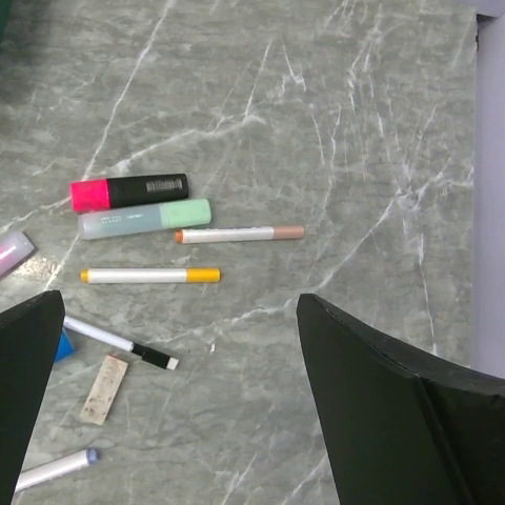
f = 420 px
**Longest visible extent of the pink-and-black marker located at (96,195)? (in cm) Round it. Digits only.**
10

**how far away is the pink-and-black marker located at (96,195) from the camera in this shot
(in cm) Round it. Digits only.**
36

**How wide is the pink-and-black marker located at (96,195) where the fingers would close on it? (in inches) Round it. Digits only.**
1

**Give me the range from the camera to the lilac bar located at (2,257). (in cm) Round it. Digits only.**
35

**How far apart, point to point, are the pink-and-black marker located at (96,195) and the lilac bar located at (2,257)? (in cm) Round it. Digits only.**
9

